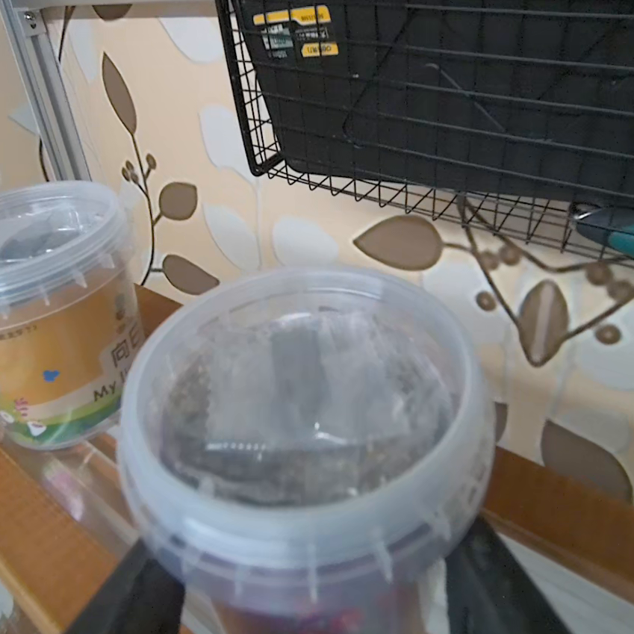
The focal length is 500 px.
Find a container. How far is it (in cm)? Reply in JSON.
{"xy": [326, 541], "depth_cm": 7.4}
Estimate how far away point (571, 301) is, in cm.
37.1
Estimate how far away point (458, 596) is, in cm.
8.7
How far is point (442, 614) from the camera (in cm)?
11.8
